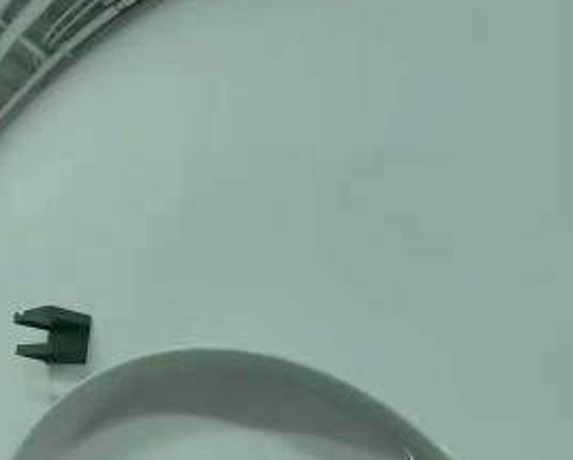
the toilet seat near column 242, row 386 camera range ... 15.2 cm.
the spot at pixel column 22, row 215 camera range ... 96.6 cm.
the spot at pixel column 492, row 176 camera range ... 39.4 cm.
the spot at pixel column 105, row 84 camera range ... 109.7 cm.
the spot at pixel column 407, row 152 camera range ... 45.8 cm.
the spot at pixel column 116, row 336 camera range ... 51.4 cm.
